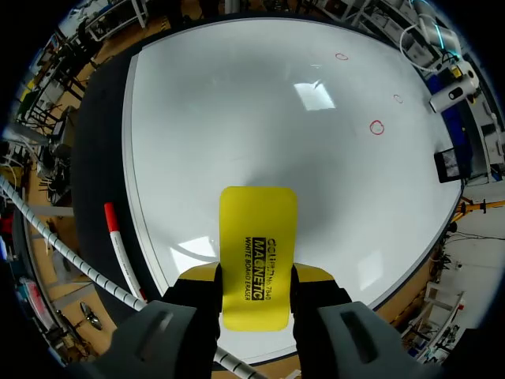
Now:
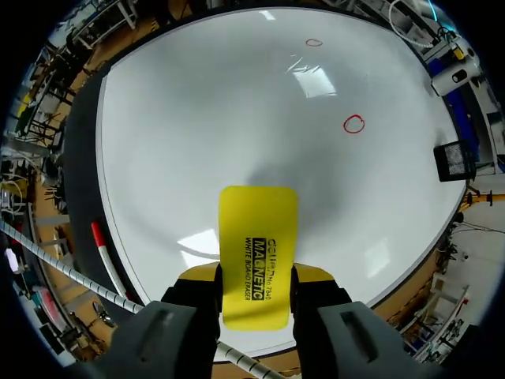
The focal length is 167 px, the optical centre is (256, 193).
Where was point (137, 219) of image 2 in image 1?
[174, 197]
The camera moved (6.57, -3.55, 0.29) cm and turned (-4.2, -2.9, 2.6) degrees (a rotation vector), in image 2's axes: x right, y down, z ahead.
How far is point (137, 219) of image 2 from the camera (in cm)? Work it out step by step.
Match in image 1: (174, 197)
Lens distortion: too large to triangulate
Depth ~ 16.4 cm
